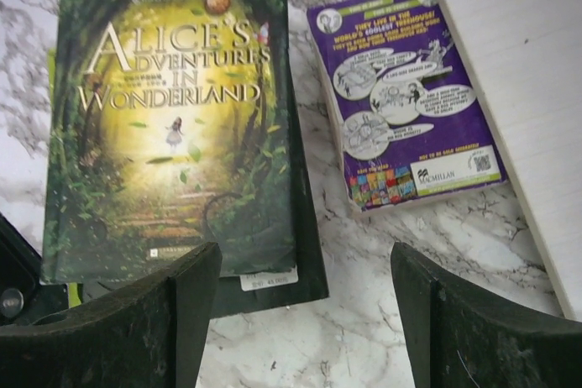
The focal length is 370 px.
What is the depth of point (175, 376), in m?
0.10
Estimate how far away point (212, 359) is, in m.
0.34
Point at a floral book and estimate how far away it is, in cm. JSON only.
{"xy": [177, 174], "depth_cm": 21.9}
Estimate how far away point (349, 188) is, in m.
0.30
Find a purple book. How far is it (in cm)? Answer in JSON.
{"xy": [410, 128], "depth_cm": 30.7}
